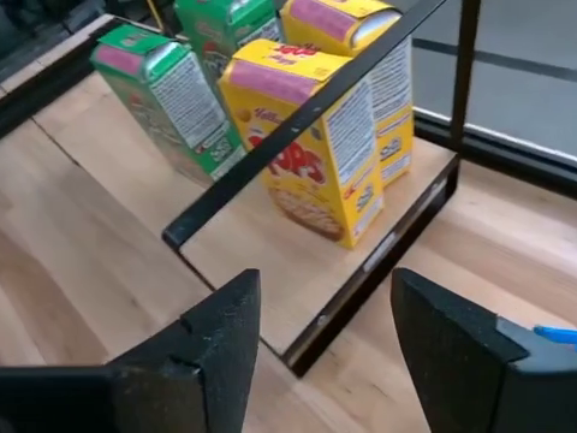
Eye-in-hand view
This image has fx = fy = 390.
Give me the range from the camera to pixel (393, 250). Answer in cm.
29.7 cm.

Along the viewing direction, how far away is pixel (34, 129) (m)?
0.584 m.

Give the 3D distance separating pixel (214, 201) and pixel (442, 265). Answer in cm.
21.6 cm.

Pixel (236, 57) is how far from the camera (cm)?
21.0 cm.

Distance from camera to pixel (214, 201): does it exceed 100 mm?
Yes.

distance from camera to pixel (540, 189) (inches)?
12.2 in.

